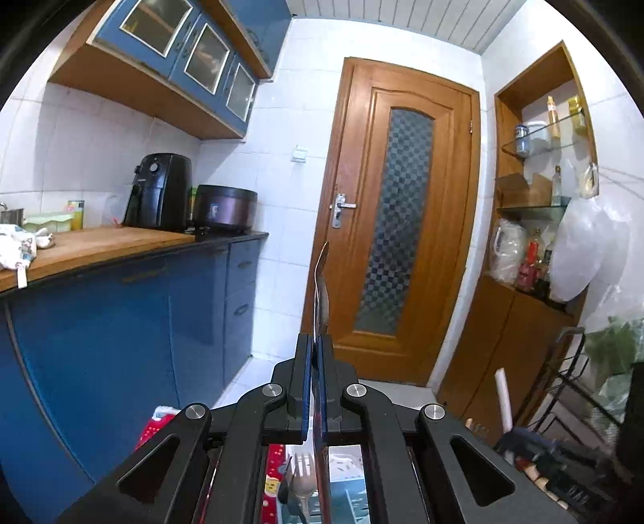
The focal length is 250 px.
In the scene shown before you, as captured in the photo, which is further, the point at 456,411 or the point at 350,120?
the point at 350,120

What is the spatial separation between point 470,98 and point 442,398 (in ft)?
6.022

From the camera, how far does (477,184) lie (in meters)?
1.141

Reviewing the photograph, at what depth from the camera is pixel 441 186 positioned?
117.6 cm

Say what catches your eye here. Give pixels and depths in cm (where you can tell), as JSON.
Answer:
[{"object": "metal spoon", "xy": [325, 308], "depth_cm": 12.5}, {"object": "caddy", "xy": [346, 504]}, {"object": "wooden door", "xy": [403, 226], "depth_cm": 125.1}, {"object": "fork", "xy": [302, 468], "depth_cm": 15.9}]

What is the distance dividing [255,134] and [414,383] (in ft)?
5.948

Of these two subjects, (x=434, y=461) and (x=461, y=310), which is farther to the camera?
(x=461, y=310)

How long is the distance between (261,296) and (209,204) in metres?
0.624

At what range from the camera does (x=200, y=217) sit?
3.385 ft

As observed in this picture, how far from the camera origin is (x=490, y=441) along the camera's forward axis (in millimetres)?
653

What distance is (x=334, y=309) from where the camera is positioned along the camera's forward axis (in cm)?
136.6

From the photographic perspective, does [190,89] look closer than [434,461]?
No

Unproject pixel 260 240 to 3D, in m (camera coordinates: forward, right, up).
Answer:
(1.331, -0.310, 0.199)

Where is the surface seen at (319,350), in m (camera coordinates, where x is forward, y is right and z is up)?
(0.107, 0.001, -0.033)

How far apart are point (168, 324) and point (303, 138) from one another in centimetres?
113.1

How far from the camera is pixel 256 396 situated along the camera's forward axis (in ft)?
0.241

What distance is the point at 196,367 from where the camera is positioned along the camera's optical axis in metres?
0.814

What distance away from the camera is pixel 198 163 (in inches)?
51.00
